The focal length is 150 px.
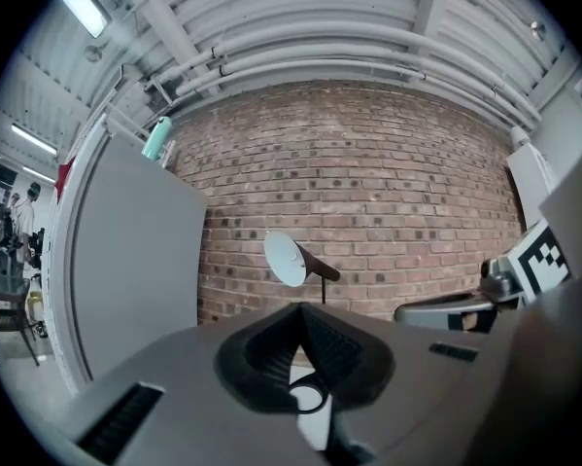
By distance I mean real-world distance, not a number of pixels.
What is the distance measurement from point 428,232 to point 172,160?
5.510ft

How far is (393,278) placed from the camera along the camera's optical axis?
505 mm

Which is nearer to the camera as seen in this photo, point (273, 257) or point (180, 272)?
point (273, 257)

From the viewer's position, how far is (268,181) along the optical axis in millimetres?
690

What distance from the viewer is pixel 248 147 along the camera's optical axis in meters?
0.76

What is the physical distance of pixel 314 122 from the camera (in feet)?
2.37

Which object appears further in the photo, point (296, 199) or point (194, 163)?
point (194, 163)

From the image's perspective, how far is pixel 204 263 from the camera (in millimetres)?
668

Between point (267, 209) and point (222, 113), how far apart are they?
957 mm

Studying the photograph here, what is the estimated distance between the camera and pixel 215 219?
0.71 meters

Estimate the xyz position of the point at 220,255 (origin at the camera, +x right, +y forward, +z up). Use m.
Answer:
(-0.338, 0.661, -0.106)

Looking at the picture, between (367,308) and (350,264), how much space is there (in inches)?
7.75

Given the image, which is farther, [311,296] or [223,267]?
[223,267]

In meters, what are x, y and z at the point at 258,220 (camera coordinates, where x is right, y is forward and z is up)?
(-0.146, 0.659, 0.057)

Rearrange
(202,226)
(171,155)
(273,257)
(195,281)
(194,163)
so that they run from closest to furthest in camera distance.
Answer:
(273,257), (195,281), (202,226), (194,163), (171,155)

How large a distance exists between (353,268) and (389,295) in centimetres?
19.2

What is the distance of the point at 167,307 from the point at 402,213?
1.01m

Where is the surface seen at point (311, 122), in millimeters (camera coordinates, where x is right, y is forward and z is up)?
(112, 726, 641)

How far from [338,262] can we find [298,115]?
87.0 centimetres

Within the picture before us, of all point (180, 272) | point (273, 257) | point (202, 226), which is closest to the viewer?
point (273, 257)

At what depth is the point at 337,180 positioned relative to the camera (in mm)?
629

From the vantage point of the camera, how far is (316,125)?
715mm

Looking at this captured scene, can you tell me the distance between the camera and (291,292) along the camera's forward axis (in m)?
0.57
